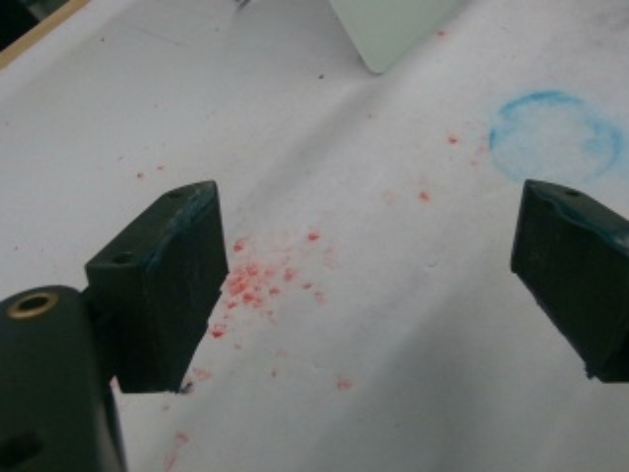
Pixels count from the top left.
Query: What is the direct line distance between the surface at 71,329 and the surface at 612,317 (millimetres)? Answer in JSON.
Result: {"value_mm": 93}
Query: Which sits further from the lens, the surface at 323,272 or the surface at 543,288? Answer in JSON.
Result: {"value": "surface at 323,272"}
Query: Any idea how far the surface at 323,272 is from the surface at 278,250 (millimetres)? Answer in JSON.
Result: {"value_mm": 23}
